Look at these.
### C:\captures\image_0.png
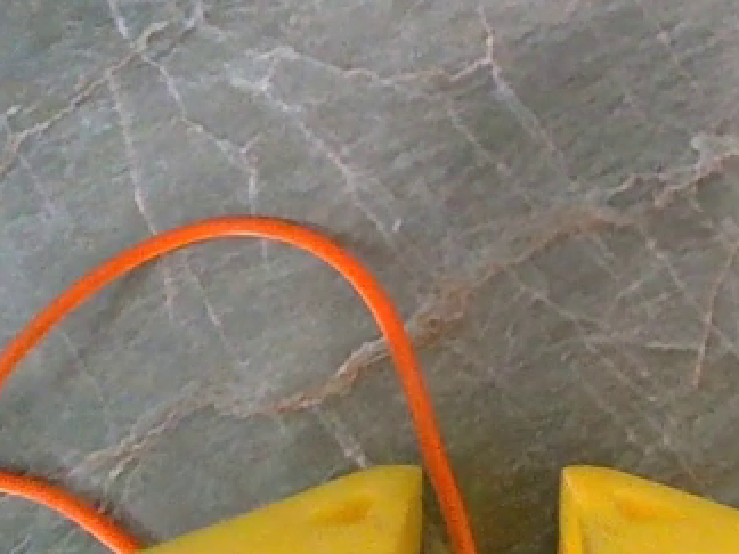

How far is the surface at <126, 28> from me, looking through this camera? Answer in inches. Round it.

About 4 inches

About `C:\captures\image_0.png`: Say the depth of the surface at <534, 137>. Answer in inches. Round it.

About 4 inches

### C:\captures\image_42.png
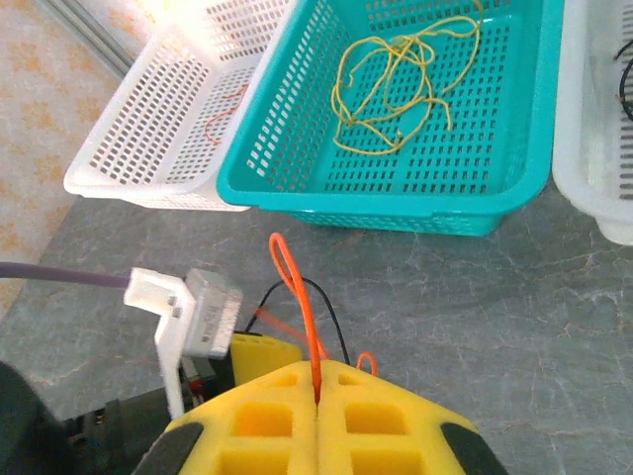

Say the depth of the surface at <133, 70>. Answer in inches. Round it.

About 22 inches

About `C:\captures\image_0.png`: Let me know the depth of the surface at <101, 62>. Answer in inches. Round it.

About 4 inches

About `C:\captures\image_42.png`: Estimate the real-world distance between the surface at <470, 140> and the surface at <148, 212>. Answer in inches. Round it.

About 17 inches

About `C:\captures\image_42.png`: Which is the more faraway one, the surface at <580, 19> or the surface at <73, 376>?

The surface at <73, 376>

